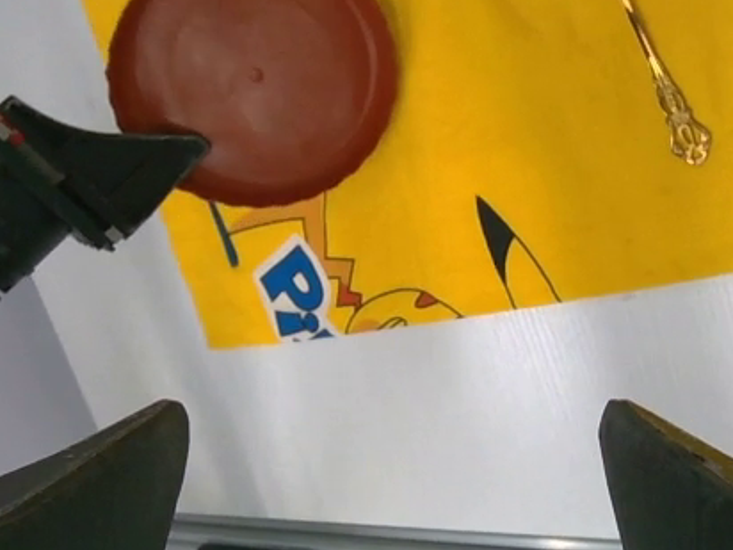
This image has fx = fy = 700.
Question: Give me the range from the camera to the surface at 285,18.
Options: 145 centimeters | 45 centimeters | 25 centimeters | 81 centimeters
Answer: 45 centimeters

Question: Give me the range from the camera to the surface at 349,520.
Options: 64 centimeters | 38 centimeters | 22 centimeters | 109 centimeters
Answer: 64 centimeters

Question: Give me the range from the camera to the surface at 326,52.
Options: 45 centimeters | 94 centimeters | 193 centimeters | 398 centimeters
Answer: 45 centimeters

